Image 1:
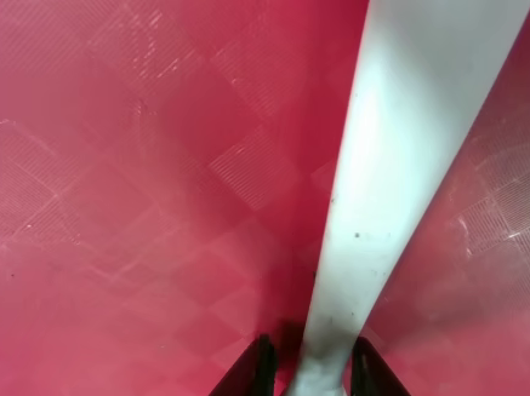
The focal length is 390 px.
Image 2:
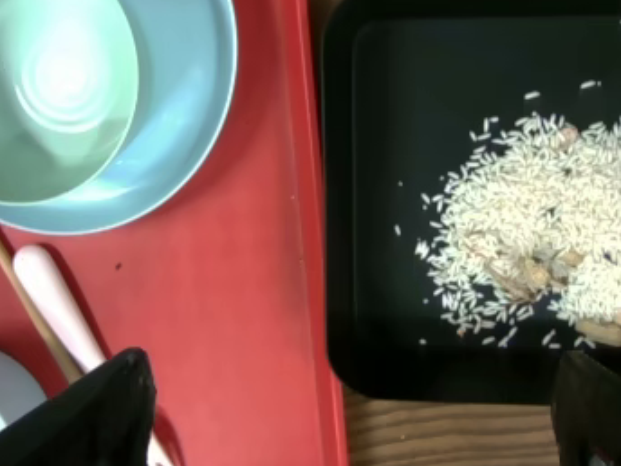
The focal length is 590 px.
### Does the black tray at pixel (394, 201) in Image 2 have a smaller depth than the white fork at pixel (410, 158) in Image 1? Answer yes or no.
No.

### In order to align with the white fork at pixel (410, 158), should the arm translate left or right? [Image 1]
right

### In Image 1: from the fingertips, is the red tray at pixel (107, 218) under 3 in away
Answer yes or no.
Yes.

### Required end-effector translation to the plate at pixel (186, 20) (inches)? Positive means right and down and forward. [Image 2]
(-3.3, -0.6, 8.7)

